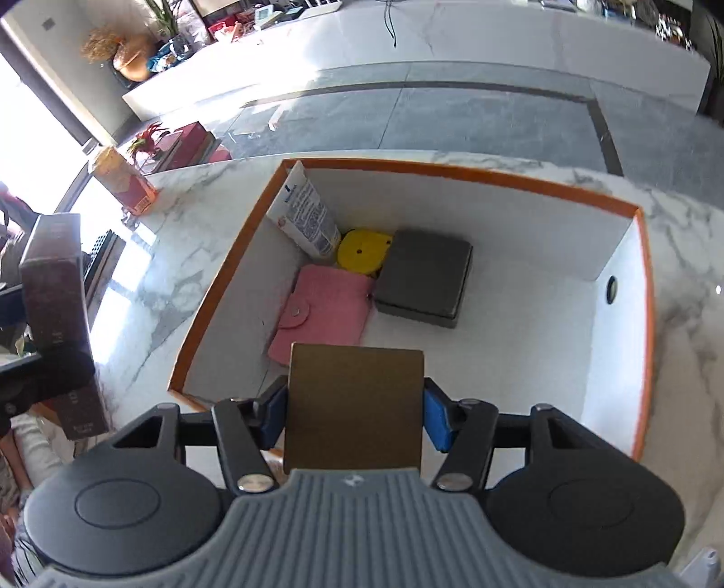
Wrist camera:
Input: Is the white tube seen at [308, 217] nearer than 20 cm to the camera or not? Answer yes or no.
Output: no
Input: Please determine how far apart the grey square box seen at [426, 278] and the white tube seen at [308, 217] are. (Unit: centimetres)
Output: 11.8 cm
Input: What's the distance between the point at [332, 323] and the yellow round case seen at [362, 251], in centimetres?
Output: 7.7 cm
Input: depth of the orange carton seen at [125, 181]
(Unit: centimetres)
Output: 47.3 cm
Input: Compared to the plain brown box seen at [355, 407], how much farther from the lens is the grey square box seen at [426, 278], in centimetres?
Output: 17.1 cm
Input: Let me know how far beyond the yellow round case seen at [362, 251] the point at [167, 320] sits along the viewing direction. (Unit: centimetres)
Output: 7.1 cm
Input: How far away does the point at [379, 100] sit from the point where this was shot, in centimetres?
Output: 116.7 cm
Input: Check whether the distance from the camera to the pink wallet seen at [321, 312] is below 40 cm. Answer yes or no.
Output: yes
